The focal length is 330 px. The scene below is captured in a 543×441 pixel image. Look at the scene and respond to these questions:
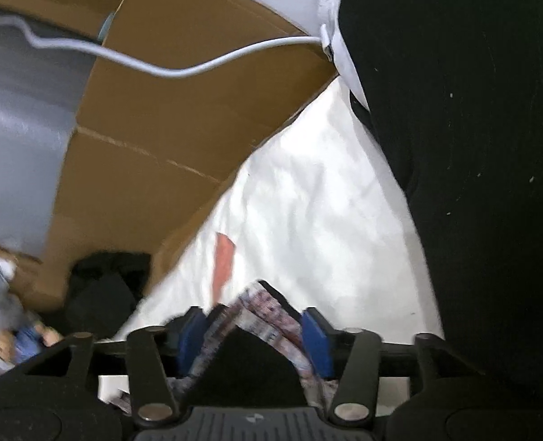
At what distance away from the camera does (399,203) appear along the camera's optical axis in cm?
19.8

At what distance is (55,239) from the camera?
57.3 centimetres

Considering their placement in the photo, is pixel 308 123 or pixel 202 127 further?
pixel 202 127

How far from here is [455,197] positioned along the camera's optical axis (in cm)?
12.1

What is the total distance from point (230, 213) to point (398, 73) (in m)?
0.23

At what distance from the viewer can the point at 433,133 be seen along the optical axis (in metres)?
0.13

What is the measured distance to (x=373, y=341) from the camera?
0.09 m

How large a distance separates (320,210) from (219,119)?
0.18 m

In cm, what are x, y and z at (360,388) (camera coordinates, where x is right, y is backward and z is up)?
(2.0, -6.6, -3.7)

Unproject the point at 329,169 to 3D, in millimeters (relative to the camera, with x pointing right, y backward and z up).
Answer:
(44, -249, 38)

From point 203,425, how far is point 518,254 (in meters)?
0.11

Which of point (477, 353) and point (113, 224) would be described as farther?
point (113, 224)

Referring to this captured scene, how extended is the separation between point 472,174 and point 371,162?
11.2 cm

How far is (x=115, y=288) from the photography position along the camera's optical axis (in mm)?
588

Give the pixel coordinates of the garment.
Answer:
(259, 314)

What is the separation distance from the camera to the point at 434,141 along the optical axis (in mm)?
131

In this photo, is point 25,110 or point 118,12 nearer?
point 118,12

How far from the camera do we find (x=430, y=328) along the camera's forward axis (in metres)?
0.16
